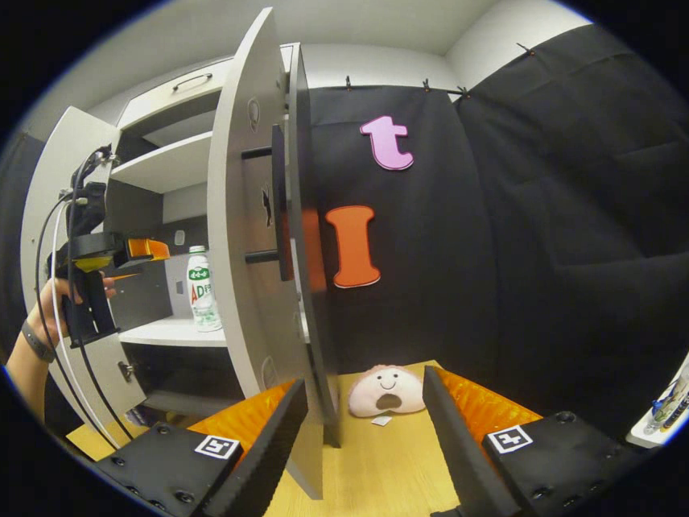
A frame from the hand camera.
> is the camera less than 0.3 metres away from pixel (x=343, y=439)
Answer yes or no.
no
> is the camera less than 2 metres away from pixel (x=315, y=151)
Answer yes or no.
yes
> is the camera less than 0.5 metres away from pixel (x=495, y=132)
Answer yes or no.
no
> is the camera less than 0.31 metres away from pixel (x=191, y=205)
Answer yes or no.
no
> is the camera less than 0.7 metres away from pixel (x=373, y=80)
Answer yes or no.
no
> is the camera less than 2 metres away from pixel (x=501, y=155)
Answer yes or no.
yes
